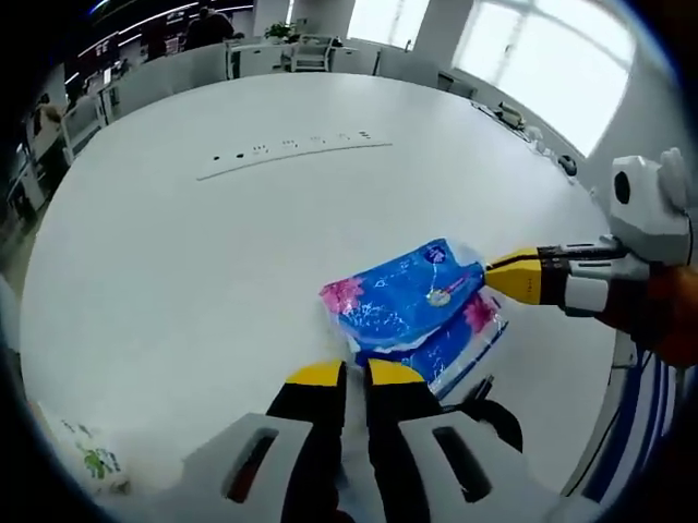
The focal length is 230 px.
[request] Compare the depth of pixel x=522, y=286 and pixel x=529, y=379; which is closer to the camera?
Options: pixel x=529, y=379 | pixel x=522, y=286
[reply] pixel x=522, y=286
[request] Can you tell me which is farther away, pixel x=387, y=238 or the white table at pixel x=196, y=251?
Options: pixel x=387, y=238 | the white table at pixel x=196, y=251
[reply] pixel x=387, y=238
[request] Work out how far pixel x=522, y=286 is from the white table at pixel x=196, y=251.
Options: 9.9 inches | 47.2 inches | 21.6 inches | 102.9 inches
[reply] 9.9 inches
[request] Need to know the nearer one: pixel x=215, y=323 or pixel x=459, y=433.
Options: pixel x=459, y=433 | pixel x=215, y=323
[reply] pixel x=459, y=433
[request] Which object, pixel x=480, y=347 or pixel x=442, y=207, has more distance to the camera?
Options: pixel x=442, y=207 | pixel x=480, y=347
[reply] pixel x=442, y=207
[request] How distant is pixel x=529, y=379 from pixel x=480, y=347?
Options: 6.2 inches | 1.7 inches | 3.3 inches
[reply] 3.3 inches
